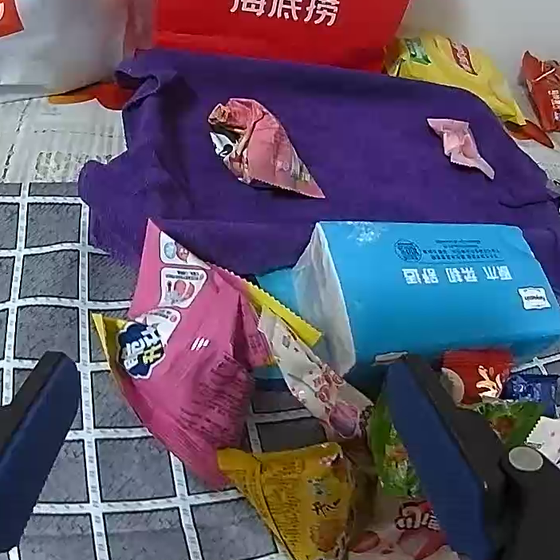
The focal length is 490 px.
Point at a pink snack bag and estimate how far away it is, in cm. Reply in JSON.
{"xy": [194, 364], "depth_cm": 20.7}
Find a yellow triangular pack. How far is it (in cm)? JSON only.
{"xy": [305, 507], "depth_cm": 18.1}
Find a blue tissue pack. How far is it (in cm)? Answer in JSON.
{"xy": [433, 292], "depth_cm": 24.6}
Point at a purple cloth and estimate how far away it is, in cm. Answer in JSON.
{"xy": [361, 156], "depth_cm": 40.5}
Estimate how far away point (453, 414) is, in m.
0.084
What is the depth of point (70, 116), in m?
0.387
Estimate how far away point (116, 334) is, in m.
0.225
